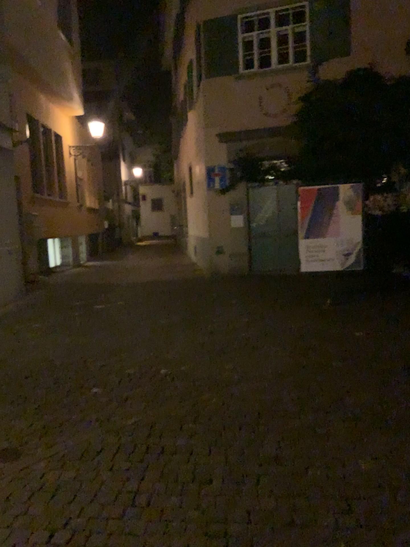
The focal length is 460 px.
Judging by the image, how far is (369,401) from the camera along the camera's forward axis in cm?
376

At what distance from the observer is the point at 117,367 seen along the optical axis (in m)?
4.55

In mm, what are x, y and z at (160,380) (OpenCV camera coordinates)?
(-405, 1039, 4227)

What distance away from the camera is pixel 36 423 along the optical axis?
337 cm

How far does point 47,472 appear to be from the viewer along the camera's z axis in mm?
2730

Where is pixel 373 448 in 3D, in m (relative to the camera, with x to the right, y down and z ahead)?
(1.12, 1.19, 3.02)

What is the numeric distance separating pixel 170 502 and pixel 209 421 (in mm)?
987

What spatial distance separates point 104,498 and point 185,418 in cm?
104

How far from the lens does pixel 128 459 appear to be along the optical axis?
9.39 ft

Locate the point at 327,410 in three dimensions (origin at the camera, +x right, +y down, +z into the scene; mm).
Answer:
(961, 1117, 3592)

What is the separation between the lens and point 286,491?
255 cm

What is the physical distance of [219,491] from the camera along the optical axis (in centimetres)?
254

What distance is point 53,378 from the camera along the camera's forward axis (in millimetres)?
4238

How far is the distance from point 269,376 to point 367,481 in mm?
1723

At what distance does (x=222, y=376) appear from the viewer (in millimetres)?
4344
